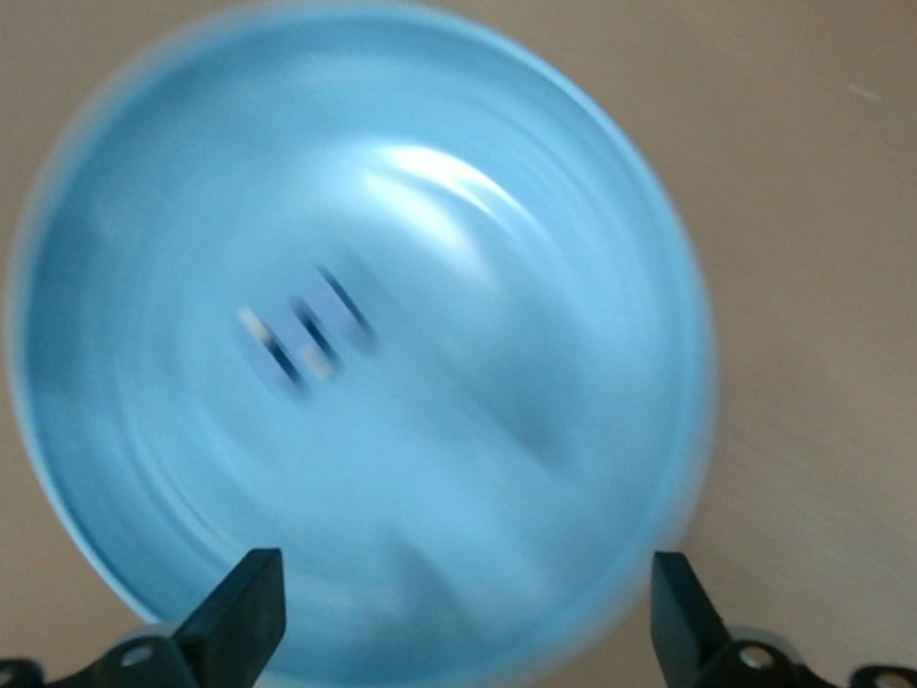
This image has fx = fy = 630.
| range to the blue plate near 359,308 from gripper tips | 3 inches |
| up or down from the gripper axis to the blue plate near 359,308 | up |
